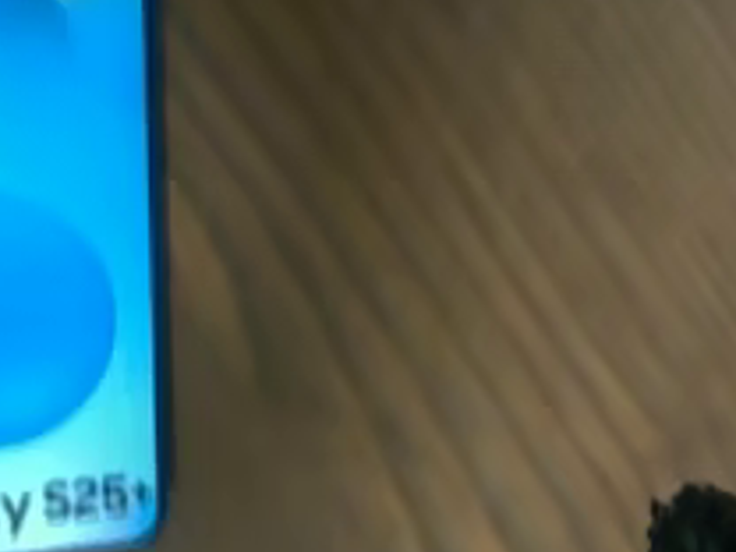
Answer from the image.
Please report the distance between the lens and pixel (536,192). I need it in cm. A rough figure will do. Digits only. 29
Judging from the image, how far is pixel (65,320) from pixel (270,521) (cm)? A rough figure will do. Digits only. 7
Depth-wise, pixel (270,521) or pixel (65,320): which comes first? pixel (65,320)
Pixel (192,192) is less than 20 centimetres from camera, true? no
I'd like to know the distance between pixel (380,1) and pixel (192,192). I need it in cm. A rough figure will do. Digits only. 6
